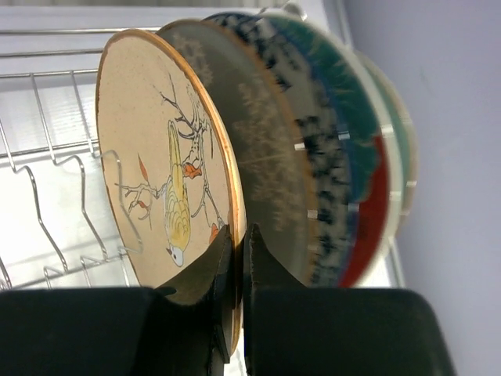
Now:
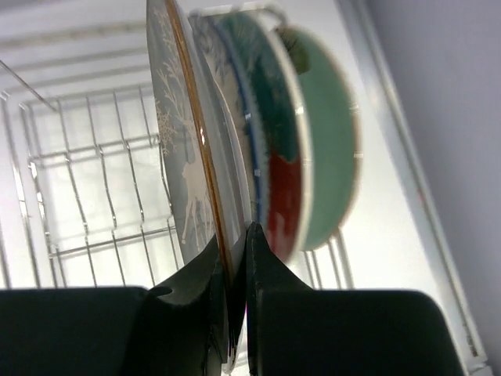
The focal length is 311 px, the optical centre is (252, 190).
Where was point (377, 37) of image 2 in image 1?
[351, 42]
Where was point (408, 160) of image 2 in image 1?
hidden
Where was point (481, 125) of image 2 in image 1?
[442, 144]
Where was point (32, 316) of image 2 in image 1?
on the gripper
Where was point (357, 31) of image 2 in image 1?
[336, 33]
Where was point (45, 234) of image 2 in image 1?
out of view
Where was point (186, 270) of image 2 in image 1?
on the gripper
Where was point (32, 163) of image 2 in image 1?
out of view
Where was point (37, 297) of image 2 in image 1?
on the gripper
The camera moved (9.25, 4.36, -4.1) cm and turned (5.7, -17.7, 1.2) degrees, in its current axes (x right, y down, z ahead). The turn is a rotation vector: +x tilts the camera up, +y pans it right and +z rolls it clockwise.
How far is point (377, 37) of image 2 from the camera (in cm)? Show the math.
Same point in image 1: (351, 42)
Lens distortion: small
With the camera's turn undone = (351, 42) rotated by (-5.7, 17.7, -1.2) degrees = (461, 55)
Disparity in x = 461 - 377 = 84 px
Pixels from centre = 461 - 252 = 209 px
Depth = (focal length × move right - pixels from centre × move ahead) / disparity = (311 × 9.25 - 209 × (-4.1)) / 84 = (2876.75 - (-856.9)) / 84 = 3733.65 / 84 = 44.4 cm
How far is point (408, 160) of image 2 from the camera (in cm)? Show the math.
Same point in image 1: hidden, so can't triangulate
Depth ≈ 42.8 cm
